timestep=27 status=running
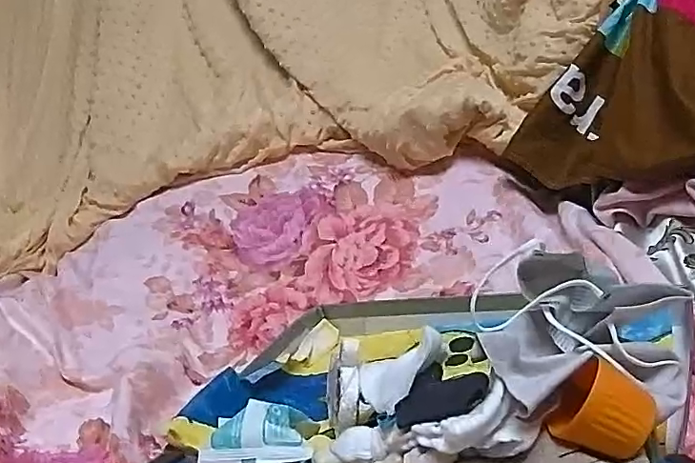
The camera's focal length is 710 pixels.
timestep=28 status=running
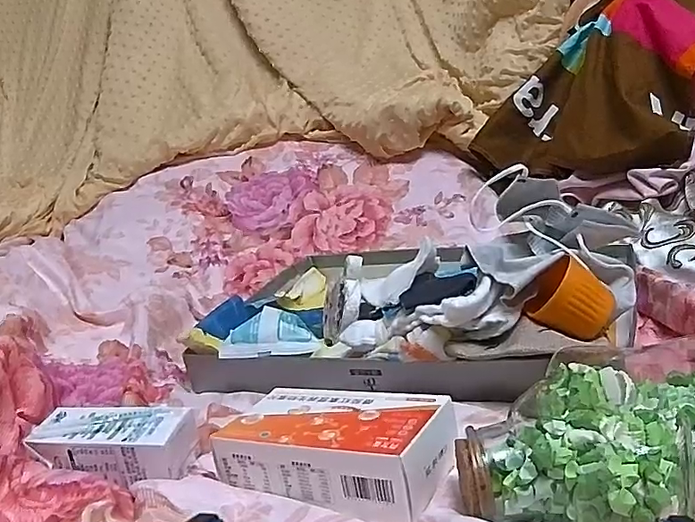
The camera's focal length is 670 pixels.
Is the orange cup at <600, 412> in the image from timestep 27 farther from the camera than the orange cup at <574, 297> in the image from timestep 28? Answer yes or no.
No.
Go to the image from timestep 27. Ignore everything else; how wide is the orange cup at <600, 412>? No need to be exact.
Roughly 5cm.
